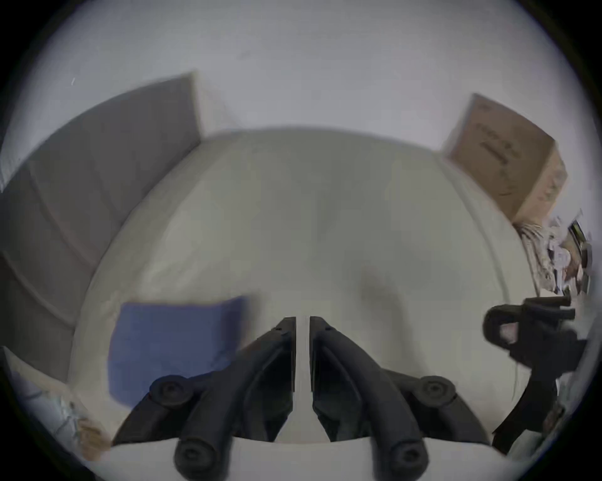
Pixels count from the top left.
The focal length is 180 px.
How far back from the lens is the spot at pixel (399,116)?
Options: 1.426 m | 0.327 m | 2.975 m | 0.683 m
0.683 m
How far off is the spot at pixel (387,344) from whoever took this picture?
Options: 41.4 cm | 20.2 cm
20.2 cm
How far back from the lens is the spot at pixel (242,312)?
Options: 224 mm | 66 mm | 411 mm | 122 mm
224 mm
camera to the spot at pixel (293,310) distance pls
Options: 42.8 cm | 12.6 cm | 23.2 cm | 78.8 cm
23.2 cm
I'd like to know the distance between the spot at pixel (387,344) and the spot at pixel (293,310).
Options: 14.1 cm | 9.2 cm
14.1 cm
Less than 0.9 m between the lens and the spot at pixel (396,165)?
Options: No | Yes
Yes
